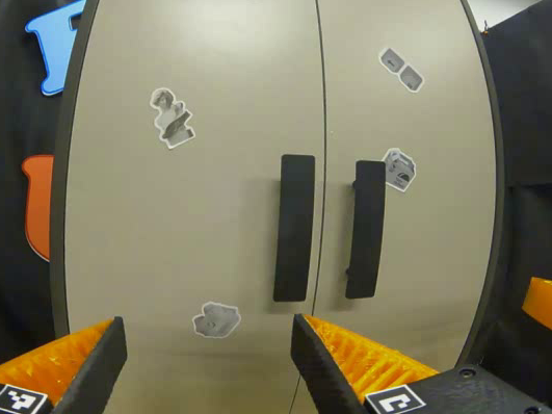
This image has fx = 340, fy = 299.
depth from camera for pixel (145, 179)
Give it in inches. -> Its depth is about 11.1in.
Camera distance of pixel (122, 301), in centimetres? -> It's 28.3cm away.
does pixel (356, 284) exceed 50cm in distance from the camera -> No
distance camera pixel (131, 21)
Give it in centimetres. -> 26.6cm, roughly.
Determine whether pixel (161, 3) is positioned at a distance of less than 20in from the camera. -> Yes
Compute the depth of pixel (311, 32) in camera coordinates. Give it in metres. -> The camera is 0.312m from pixel (311, 32).
